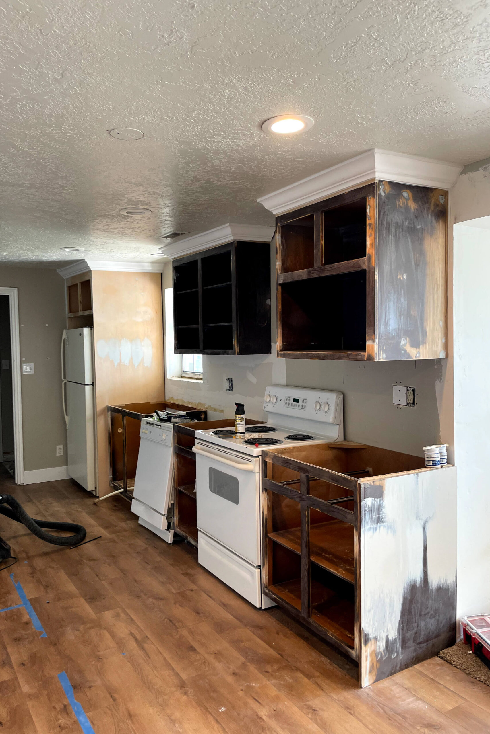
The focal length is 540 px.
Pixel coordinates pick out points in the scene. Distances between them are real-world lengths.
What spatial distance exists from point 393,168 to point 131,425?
346 cm

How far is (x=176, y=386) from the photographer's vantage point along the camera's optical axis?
535 centimetres

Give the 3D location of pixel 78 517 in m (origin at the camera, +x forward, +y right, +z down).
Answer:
(4.67, -1.45, 1.31)

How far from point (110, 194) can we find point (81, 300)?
2.84m

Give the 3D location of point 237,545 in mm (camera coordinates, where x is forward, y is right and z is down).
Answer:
(3105, -43, 1035)

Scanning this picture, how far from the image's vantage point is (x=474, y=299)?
8.36 feet

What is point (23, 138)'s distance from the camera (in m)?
2.03

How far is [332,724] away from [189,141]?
2.33m

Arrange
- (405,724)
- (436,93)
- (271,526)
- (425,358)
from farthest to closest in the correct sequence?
(271,526)
(425,358)
(405,724)
(436,93)

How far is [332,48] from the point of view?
144 cm

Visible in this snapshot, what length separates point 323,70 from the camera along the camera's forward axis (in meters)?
1.56

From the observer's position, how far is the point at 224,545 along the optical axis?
10.7ft

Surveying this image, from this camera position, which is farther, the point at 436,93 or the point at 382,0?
the point at 436,93

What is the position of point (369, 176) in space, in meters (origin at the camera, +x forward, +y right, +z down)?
(2.35, 0.54, -0.83)

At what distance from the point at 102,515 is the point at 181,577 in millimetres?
1549

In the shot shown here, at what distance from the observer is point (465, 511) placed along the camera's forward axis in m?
2.56

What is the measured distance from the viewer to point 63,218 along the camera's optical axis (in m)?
3.39

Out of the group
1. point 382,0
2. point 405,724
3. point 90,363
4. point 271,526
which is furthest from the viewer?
point 90,363

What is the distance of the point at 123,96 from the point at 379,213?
1.19 m

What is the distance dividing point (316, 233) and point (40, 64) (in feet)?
4.93

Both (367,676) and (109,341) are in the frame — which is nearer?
(367,676)

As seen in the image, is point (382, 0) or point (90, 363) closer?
point (382, 0)

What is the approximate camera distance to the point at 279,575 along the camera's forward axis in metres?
2.98
